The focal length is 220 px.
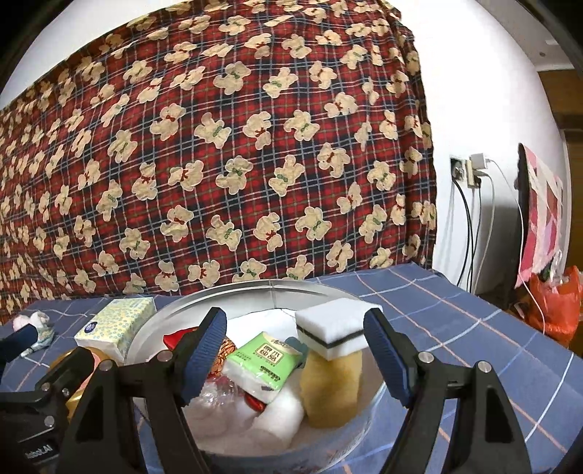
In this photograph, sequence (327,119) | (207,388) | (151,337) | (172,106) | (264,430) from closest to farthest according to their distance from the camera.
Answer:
1. (264,430)
2. (207,388)
3. (151,337)
4. (172,106)
5. (327,119)

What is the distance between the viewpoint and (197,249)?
425mm

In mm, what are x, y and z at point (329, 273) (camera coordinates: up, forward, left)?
(-50, 501, -79)

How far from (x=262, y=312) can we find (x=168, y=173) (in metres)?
0.311

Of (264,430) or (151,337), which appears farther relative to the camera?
(151,337)

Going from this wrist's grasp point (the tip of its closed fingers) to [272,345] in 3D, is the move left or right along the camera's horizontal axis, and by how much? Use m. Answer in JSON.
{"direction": "left", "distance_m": 0.022}

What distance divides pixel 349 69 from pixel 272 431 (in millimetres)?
629

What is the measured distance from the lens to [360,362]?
0.141m

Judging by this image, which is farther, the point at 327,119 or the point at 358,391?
the point at 327,119

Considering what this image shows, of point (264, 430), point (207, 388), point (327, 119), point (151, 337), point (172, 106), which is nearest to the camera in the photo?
point (264, 430)

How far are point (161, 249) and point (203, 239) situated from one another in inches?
3.67

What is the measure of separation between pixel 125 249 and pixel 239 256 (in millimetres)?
255

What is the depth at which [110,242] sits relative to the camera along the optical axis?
0.359 metres

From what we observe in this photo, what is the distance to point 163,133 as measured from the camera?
13.09 inches

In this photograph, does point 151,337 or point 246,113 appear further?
point 246,113

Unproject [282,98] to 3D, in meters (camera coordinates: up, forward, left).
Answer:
(0.313, 0.382, 0.025)

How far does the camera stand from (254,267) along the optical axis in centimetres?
46.6

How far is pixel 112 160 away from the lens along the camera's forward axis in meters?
0.313

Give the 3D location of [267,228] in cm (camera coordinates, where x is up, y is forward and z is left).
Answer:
(4.6, 45.1, 5.3)

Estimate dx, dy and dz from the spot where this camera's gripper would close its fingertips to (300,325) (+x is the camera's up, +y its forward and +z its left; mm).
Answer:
(-23, 46, -4)

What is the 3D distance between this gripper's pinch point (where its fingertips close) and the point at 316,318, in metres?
0.035

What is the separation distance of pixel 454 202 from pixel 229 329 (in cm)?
67.9

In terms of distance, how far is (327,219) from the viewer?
0.465m

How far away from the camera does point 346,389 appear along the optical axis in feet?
0.412

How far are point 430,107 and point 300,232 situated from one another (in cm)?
54.5

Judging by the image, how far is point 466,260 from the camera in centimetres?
57.6

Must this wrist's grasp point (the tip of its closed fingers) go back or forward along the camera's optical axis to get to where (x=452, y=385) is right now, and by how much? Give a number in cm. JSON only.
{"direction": "back", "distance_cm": 7.6}
